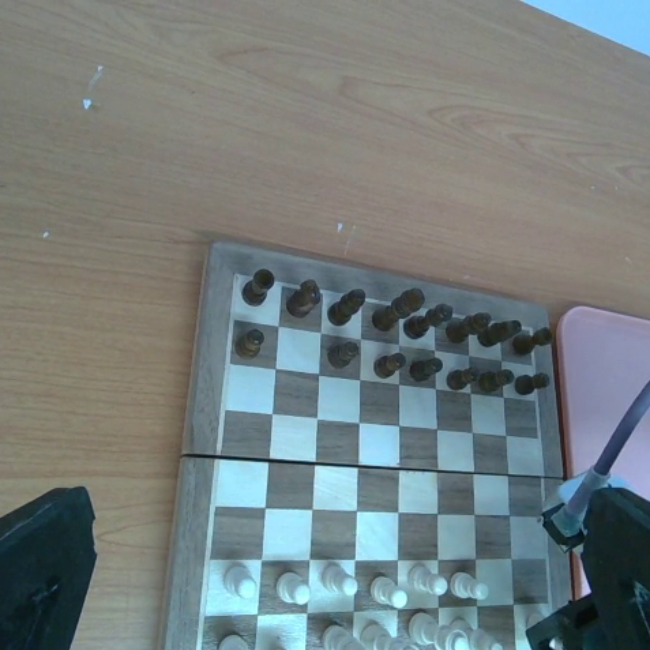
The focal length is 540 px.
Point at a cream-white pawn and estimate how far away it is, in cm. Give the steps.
Pixel: (384, 589)
Opposite edges: (372, 582), (402, 606)
Apparent size = sqrt((402 - 372)^2 + (606 - 582)^2) = 38 px
Physical size: about 2.3 cm
Distance from the camera = focal length * physical size / apparent size = 540 * 2.3 / 38 = 32.7 cm
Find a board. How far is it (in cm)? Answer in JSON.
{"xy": [318, 463], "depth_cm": 34.8}
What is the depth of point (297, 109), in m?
0.448
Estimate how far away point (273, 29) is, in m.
0.462
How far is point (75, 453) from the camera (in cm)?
31.9
